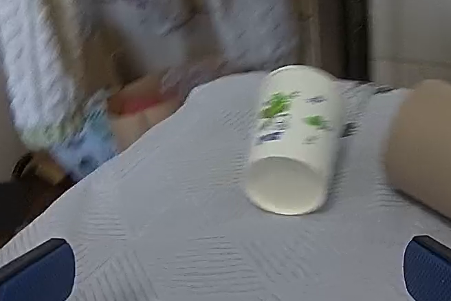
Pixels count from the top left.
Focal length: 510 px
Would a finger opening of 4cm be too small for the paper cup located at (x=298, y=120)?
yes
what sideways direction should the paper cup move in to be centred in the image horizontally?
left
